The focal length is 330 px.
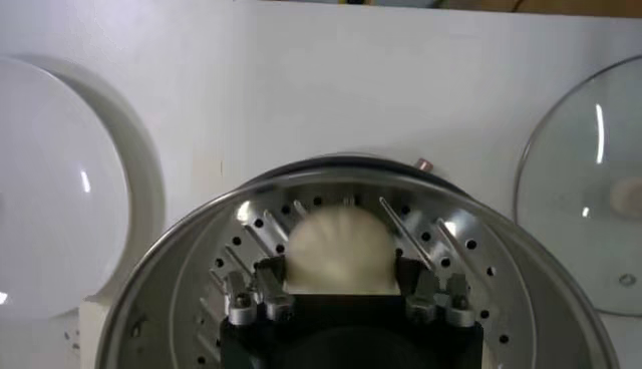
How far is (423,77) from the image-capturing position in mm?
367

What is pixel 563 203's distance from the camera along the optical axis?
1.225 ft

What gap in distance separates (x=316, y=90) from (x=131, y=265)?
0.322 metres

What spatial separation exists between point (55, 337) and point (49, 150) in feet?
0.845

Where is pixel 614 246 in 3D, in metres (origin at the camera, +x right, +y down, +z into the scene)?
(0.331, 0.066, 0.377)

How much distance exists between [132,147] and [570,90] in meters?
0.504

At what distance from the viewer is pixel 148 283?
0.202m

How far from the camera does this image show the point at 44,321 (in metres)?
0.451

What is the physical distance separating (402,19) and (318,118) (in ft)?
0.462

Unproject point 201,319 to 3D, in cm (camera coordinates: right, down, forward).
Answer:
(-10.0, 10.6, 26.8)

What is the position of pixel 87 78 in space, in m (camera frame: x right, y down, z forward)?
(-0.281, -0.130, 0.391)

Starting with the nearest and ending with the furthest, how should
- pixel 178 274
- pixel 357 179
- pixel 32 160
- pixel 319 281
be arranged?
pixel 357 179
pixel 319 281
pixel 178 274
pixel 32 160

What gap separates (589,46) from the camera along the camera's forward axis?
1.155 ft

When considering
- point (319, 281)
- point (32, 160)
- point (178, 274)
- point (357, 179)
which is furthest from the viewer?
point (32, 160)

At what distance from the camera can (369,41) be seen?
1.200 feet

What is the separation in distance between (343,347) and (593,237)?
1.277 ft

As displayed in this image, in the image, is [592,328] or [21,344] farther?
[21,344]

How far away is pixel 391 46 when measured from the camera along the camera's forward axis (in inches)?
14.37

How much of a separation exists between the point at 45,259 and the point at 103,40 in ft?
0.932

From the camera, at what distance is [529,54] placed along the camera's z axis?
1.171 ft

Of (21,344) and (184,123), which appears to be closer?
(184,123)

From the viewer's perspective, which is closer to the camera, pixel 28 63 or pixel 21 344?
pixel 28 63

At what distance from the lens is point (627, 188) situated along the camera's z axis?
331mm
